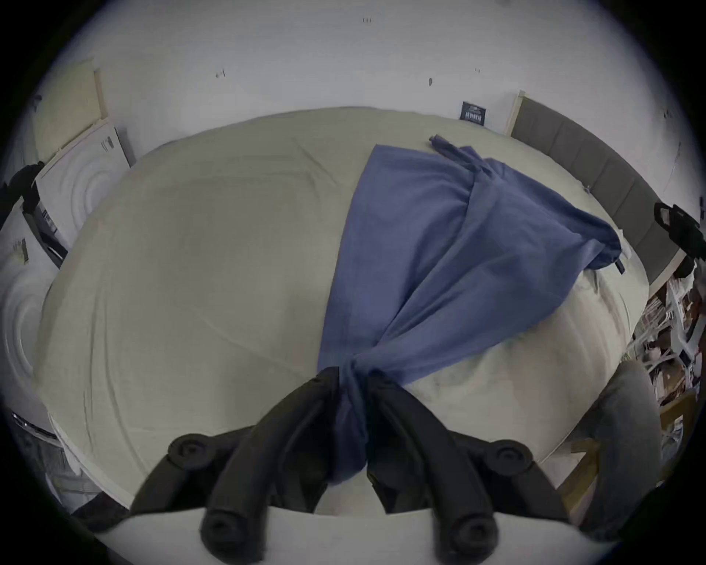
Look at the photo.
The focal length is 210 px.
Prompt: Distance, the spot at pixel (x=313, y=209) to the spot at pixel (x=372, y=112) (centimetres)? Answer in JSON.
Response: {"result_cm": 72.8}

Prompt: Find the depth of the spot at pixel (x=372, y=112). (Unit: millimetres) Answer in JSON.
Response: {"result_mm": 638}

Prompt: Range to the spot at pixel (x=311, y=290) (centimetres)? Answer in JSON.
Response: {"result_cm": 17.0}

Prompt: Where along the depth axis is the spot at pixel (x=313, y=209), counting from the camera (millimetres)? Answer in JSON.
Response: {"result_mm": 227}

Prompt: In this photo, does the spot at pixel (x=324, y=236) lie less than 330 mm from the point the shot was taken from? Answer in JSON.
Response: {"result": true}

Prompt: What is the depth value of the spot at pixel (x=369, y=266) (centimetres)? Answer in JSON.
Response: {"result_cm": 17.7}

